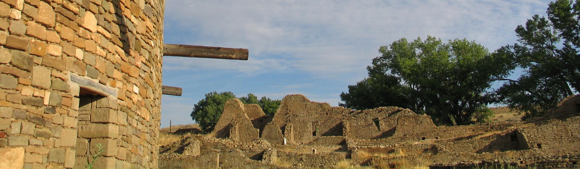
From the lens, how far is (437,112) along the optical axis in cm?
3231

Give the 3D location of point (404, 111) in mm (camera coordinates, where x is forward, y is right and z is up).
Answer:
(26125, 6133, -1433)

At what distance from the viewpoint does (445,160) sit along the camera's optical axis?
58.4 feet

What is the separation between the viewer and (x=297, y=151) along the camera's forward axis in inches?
869

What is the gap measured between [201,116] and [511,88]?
87.9 feet

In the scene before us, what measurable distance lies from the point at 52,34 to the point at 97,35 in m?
0.70

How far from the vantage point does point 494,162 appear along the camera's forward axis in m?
13.4

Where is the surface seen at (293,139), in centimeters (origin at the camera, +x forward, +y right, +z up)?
(2703, 18, -305)

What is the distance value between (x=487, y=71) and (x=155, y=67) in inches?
986

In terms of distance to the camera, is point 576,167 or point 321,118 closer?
point 576,167

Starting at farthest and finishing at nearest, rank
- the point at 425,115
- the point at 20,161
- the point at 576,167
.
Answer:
the point at 425,115 → the point at 576,167 → the point at 20,161

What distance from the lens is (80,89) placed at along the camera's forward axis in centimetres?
541

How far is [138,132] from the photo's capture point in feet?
21.7

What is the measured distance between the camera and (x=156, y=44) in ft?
24.1

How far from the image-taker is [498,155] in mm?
17016

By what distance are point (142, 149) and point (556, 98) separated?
25986mm

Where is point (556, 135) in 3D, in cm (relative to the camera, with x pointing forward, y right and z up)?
(1934, 1053, -200)

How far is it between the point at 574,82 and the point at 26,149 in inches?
1086

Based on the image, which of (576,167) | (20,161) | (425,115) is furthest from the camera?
(425,115)

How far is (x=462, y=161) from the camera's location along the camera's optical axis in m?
14.9

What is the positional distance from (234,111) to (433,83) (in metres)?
13.0

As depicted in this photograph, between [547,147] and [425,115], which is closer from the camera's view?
[547,147]

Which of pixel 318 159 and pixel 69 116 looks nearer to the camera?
pixel 69 116
